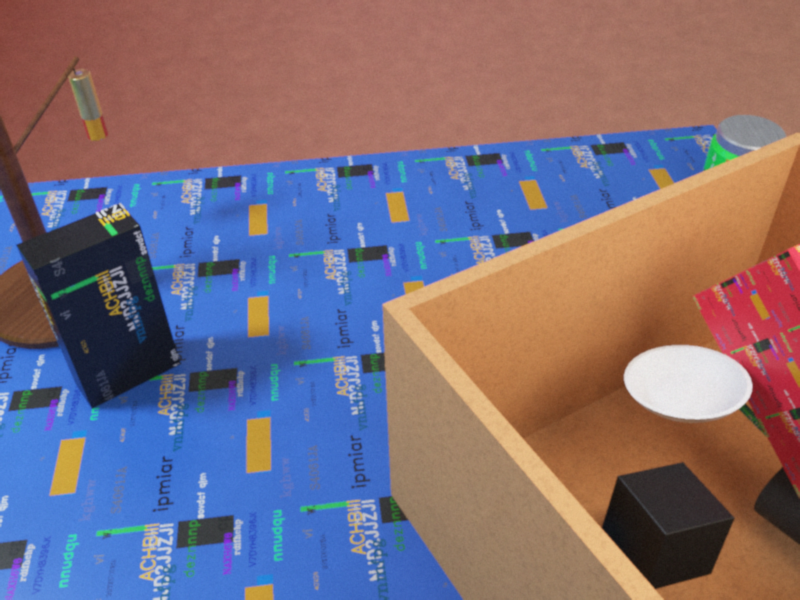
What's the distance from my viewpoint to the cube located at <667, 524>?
509mm

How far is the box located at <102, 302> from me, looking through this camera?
715mm

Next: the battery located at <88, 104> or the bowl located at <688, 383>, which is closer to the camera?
the bowl

